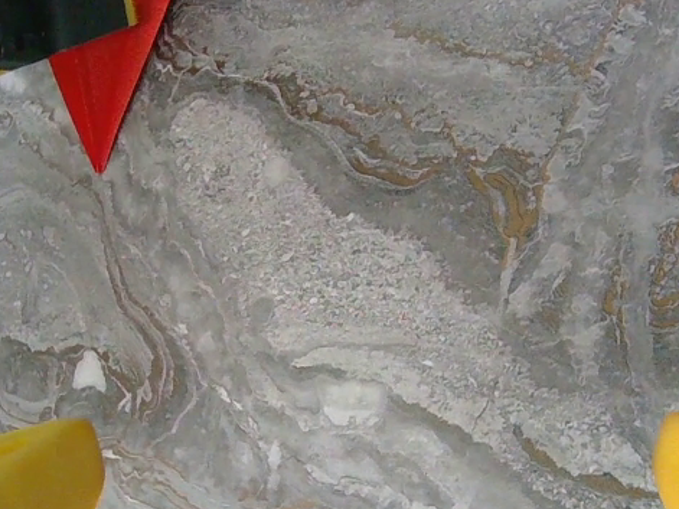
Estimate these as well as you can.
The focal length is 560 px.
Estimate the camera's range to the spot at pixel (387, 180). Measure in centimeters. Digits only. 19.7
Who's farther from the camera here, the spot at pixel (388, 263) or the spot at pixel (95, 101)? spot at pixel (95, 101)
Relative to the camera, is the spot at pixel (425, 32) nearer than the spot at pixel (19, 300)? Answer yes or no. Yes.
